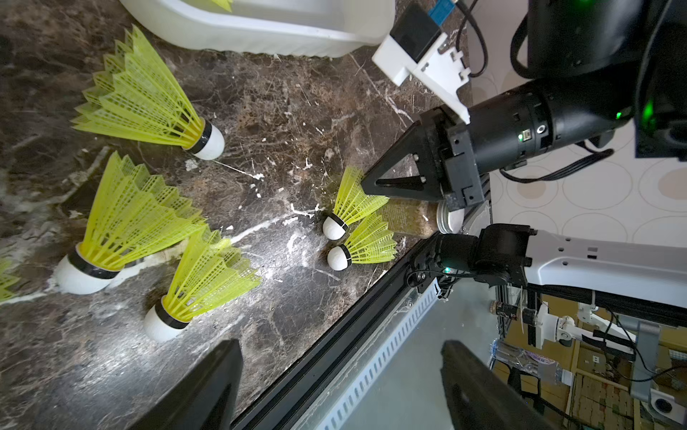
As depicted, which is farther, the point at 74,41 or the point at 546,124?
the point at 546,124

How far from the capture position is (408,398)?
0.433 m

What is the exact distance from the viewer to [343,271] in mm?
314

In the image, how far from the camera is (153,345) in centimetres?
18.4

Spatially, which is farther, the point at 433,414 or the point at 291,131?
the point at 433,414

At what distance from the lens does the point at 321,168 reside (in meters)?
0.283

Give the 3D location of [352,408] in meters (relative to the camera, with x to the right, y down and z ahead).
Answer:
(0.018, 0.251, 0.333)

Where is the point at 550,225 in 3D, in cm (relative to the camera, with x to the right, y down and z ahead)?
(53.3, 2.6, 60.7)

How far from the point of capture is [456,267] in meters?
0.444

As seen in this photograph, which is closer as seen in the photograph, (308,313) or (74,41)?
(74,41)

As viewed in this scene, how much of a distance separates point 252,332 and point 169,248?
0.355 feet

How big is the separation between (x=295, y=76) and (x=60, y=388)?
11.46 inches

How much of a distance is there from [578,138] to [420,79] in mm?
127

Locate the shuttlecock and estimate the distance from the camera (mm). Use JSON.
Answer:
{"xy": [352, 203], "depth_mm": 270}

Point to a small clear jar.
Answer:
[409,219]

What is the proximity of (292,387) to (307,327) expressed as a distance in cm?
6.1

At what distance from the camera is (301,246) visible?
10.57 inches

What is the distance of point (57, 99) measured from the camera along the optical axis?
146mm

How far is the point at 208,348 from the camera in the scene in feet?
0.690
